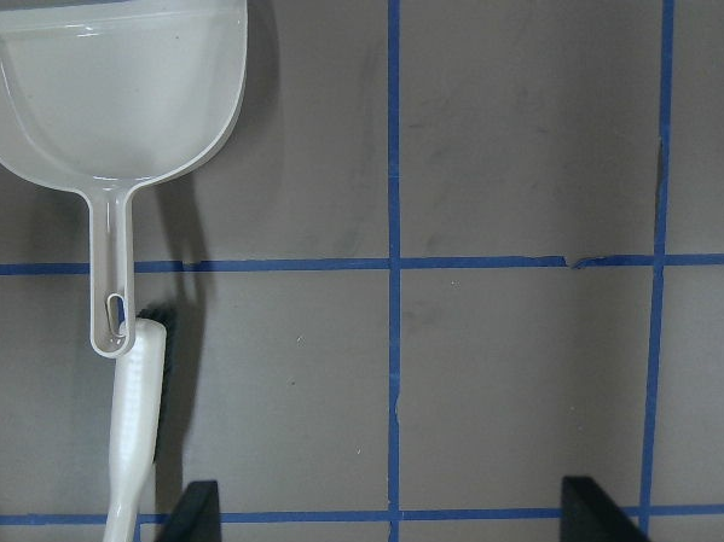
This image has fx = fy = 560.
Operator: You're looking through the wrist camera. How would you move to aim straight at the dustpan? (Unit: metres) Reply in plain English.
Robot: Shift it 0.226 m to the left and 0.186 m up.
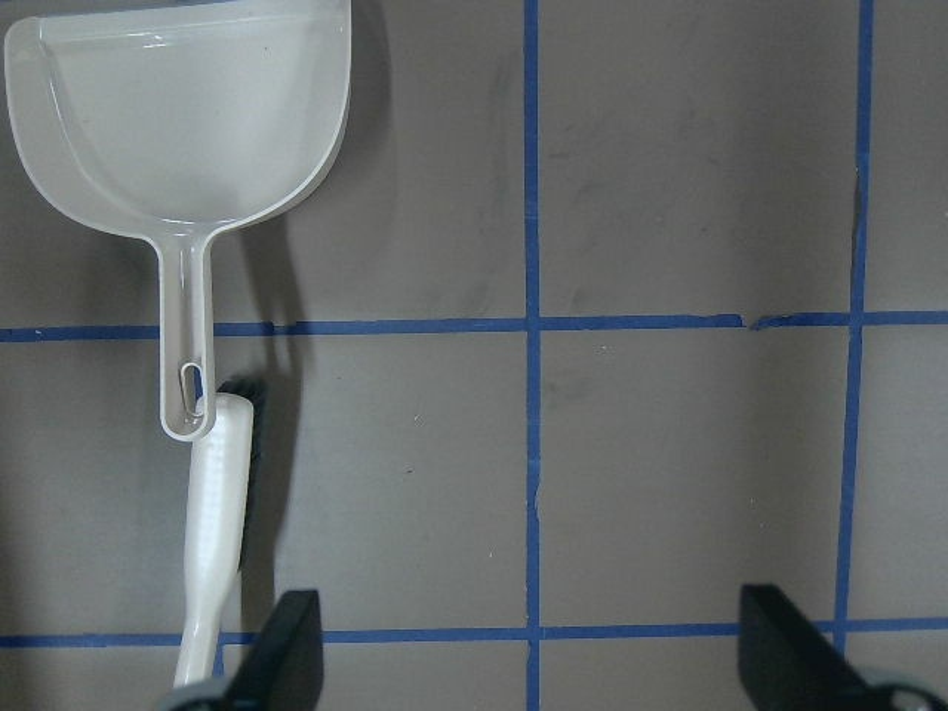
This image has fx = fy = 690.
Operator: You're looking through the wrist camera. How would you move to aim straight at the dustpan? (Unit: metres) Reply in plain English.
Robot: Shift it 0.226 m to the left and 0.186 m up.
